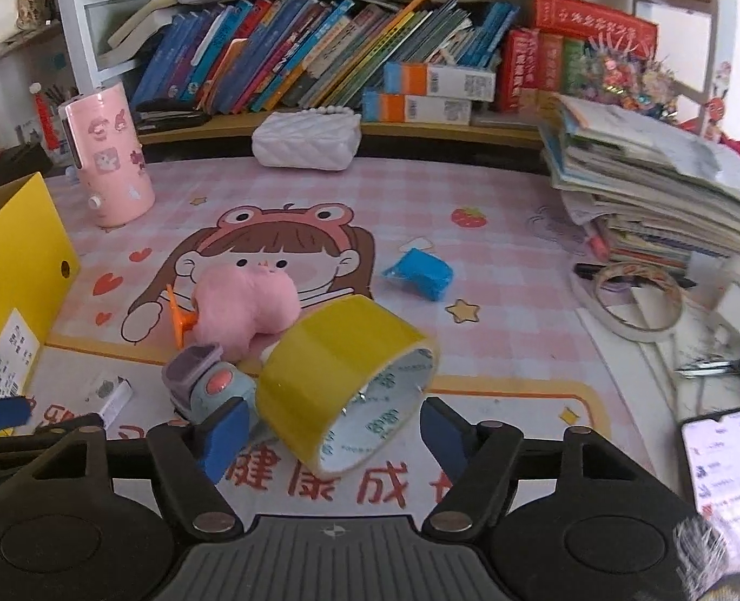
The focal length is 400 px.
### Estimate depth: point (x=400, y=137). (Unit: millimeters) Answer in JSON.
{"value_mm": 514}

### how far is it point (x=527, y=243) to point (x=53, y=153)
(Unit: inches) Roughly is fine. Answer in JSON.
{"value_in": 35}

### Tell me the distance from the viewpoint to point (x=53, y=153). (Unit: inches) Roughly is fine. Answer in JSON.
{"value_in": 24}

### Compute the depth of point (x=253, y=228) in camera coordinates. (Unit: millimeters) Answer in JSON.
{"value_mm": 384}

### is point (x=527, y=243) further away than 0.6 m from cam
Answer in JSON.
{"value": false}

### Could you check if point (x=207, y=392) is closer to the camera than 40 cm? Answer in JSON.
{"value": true}

